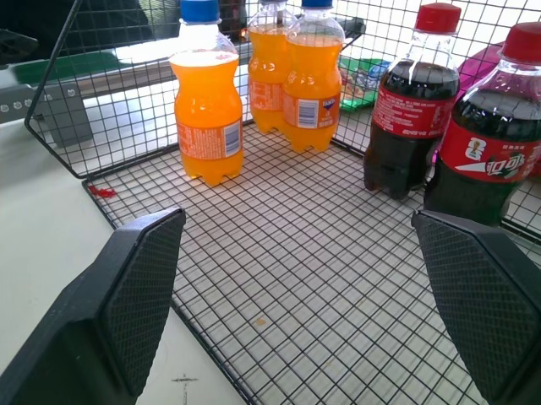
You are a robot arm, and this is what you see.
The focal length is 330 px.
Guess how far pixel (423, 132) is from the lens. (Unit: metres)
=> ~0.270 m
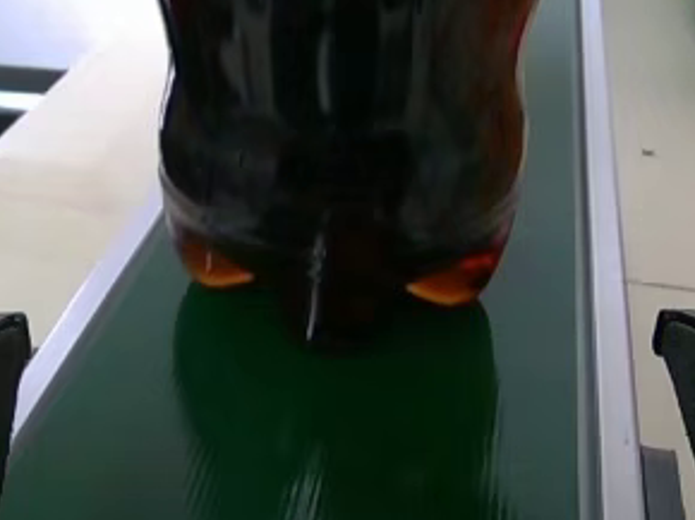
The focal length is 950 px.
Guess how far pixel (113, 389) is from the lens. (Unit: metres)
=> ~0.143 m
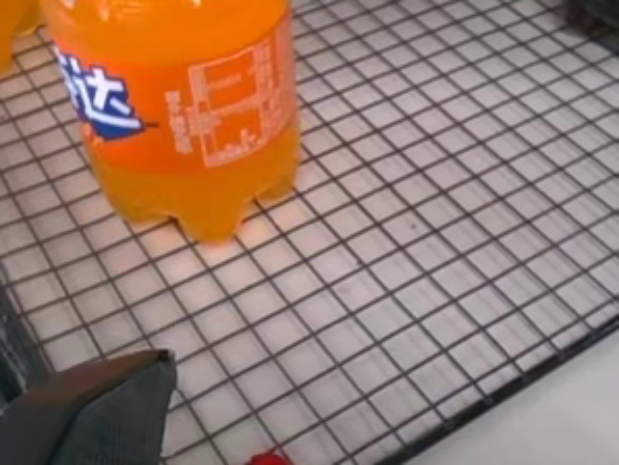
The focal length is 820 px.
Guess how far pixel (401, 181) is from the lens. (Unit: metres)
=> ~0.264 m
